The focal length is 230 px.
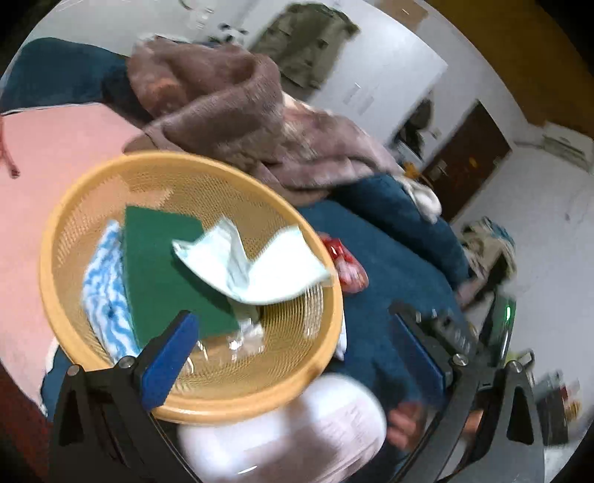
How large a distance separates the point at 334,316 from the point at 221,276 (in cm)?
10.4

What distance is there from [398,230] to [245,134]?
2.059 ft

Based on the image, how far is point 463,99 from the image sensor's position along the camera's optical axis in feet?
5.022

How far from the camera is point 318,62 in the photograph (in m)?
1.196

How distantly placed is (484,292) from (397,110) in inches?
62.72

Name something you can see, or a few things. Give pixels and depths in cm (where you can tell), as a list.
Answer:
- blue-and-white patterned cloth [105, 297]: 13.6 cm
- fuzzy brown blanket [230, 123]: 33.7 cm
- round orange mesh plastic basket [92, 207]
- blurry white round container [297, 431]
- crumpled pale face mask [252, 268]: 20.6 cm

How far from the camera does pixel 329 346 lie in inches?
6.56

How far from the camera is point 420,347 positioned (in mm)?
74

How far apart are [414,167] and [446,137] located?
72.4 centimetres

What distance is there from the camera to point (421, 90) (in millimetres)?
1278

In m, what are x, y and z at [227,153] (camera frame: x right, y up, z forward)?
(-0.129, 0.177, 0.392)

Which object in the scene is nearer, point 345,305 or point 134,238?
point 134,238

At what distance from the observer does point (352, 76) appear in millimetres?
1322

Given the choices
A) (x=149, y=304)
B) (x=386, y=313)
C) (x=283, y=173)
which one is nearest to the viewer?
(x=149, y=304)

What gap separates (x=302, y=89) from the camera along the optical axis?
1438 mm

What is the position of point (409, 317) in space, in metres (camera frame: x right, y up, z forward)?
(0.054, -0.033, 0.096)

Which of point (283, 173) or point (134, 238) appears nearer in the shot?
point (134, 238)

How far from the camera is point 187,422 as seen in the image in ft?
0.279
